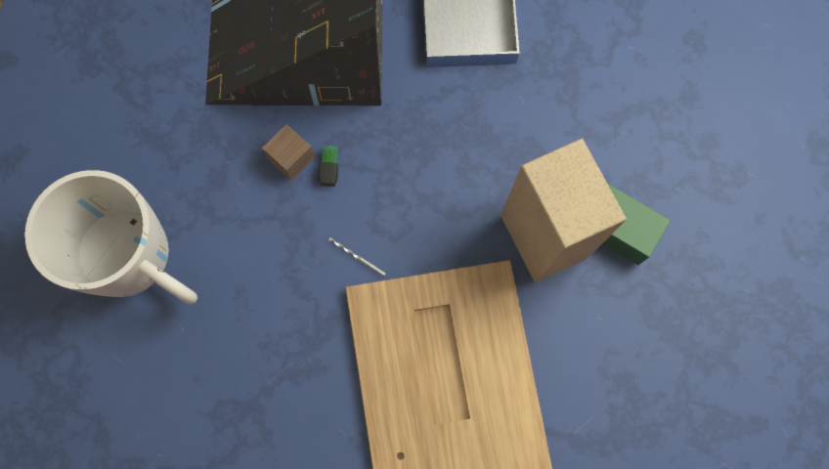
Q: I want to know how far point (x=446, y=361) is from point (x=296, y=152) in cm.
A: 20.4 cm
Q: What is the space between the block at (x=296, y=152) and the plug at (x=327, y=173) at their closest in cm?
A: 0.6 cm
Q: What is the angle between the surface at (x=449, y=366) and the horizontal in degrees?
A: 0 deg
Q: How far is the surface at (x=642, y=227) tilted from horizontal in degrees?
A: 0 deg
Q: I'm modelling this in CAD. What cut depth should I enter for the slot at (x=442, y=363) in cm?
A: 0.7 cm
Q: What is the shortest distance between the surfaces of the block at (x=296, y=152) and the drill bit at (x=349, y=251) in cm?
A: 5.9 cm
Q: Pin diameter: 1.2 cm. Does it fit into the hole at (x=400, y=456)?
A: nope
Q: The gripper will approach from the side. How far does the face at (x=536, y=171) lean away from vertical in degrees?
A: 90 deg
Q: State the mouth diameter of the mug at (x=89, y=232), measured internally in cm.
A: 8.0 cm
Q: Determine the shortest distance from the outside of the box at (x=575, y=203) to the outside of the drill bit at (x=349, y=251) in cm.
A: 10.6 cm
